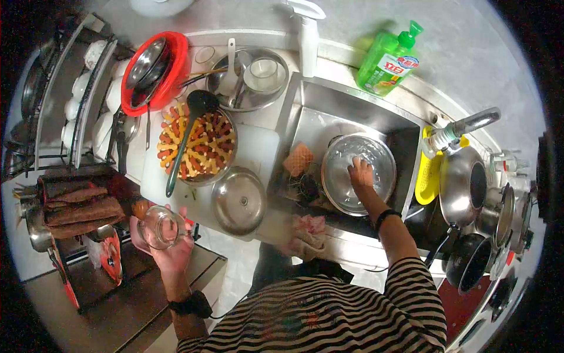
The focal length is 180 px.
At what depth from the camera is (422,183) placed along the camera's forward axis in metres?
0.46

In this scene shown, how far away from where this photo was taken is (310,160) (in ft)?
2.15

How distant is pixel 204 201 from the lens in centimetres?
49.5

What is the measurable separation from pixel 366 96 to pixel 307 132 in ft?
0.87

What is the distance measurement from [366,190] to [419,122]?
0.29 meters

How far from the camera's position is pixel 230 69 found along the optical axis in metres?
0.43

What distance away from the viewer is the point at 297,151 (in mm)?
648

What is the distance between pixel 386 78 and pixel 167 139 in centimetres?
59.0

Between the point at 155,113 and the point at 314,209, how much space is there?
691 mm

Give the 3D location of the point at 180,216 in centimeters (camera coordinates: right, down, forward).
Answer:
(-20.3, 8.2, 34.0)

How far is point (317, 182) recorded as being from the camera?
0.66 meters

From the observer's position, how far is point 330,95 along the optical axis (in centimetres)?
63.5

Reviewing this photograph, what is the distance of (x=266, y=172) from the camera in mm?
480

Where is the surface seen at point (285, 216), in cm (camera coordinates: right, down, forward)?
(2.8, 12.2, 55.5)

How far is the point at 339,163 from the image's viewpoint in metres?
0.61

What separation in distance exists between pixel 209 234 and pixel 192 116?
1.09 m

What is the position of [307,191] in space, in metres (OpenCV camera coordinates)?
(0.113, 0.052, 0.650)
